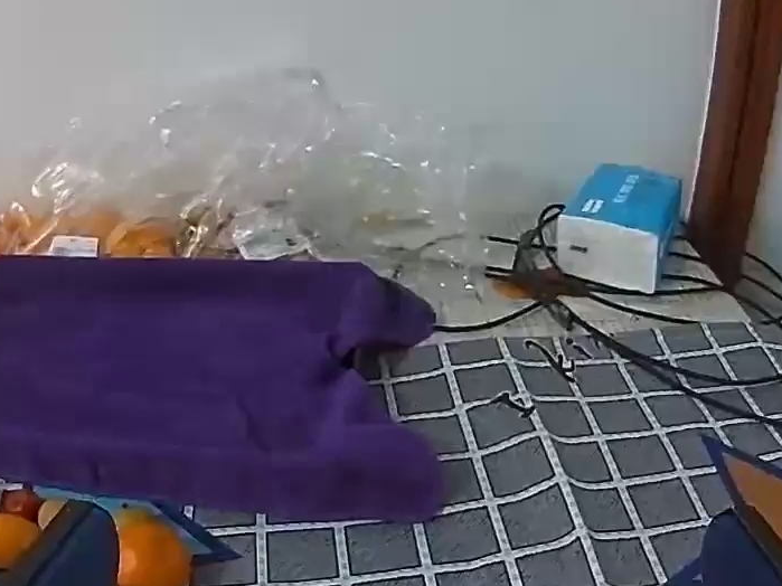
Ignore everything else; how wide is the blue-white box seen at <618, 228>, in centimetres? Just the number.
9.1
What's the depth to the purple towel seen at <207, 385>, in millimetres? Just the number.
444
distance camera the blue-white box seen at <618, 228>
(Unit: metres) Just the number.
0.536
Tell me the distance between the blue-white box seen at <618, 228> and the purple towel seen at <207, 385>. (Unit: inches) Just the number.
13.2
